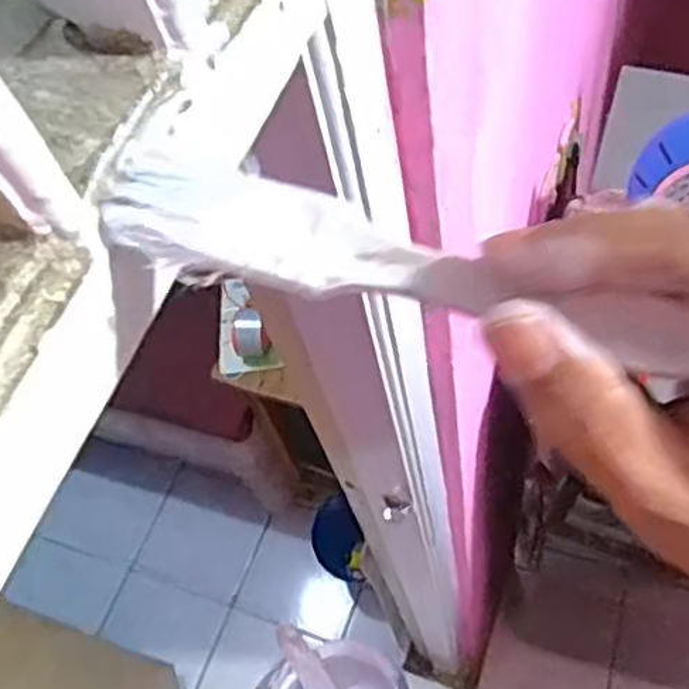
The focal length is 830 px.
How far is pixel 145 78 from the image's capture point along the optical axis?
0.783ft

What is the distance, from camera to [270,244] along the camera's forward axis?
0.20 meters

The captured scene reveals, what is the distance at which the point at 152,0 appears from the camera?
0.23 metres

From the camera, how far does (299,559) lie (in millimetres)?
2315

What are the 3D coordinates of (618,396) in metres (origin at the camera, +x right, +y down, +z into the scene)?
(0.059, 0.011, 0.172)

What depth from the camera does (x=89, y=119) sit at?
23.3 centimetres

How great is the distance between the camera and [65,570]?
228.3cm

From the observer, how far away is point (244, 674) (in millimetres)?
2260

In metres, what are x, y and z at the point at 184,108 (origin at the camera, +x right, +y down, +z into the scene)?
(-0.046, -0.070, 0.245)

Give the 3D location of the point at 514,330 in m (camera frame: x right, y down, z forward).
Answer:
(0.035, -0.003, 0.167)

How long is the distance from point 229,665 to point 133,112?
2.27 meters

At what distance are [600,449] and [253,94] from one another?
16.8 centimetres

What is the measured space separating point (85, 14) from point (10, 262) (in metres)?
0.08

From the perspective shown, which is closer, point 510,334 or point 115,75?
point 510,334

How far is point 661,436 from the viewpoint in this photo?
17.8 centimetres

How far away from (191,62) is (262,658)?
7.295 ft

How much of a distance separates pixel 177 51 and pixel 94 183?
49 millimetres

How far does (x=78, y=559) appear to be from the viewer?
229.1cm
